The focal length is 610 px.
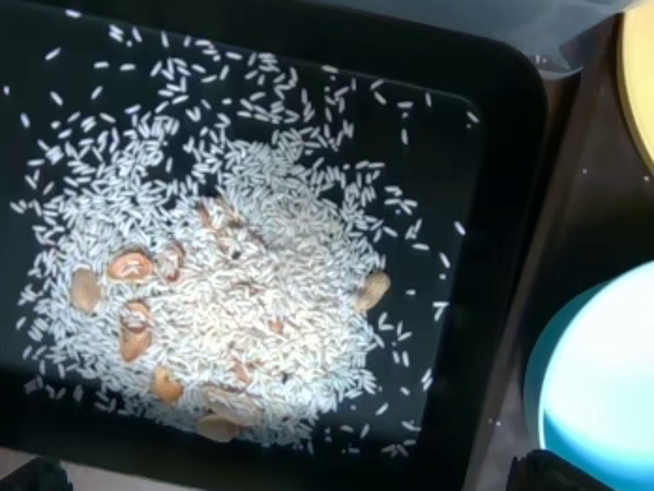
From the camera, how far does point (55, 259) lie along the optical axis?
0.839ft

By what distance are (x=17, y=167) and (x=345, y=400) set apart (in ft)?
0.573

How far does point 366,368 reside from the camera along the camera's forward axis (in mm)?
266

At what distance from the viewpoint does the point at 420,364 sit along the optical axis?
10.57 inches

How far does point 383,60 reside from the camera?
257 millimetres

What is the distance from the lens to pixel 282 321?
0.850 ft

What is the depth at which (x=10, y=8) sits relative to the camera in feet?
0.842

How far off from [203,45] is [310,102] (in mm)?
52

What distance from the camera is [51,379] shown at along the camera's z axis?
0.255 m

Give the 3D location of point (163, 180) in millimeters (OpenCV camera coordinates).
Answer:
(-71, -28, 260)

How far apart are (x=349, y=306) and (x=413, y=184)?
0.196ft

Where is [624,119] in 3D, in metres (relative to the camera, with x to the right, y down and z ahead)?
(0.128, -0.054, 0.273)

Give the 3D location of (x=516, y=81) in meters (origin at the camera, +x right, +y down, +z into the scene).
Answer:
(0.072, -0.063, 0.243)

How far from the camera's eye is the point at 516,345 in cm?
27.2

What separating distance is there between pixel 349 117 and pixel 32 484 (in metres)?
0.211

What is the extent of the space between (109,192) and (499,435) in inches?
7.92

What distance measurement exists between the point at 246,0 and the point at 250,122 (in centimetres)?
5.1

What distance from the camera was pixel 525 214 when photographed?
0.242 metres
